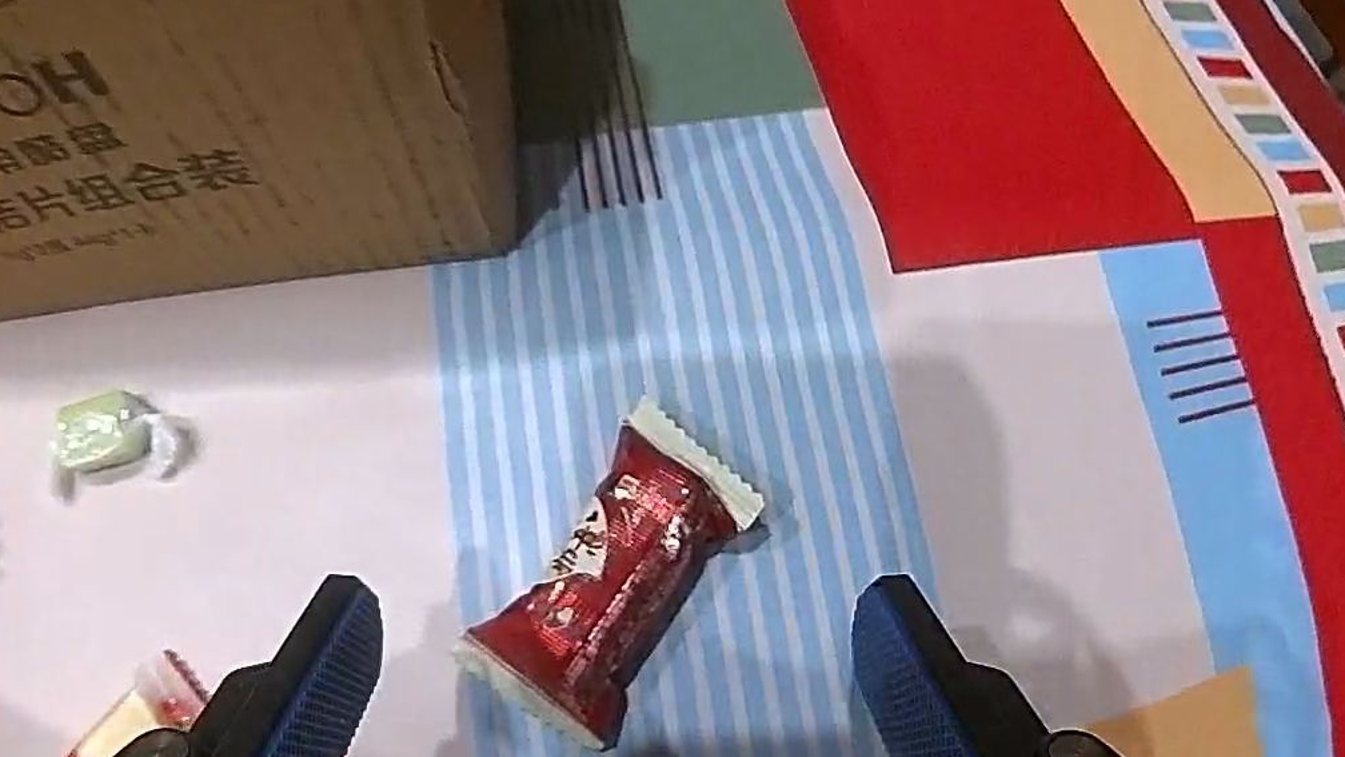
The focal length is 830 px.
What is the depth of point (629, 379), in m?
0.184
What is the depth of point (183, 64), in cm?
11.8
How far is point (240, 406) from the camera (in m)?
0.184
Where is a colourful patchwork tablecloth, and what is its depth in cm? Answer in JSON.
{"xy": [953, 31], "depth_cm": 22.6}
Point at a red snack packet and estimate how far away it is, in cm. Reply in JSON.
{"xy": [613, 598], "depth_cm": 14.8}
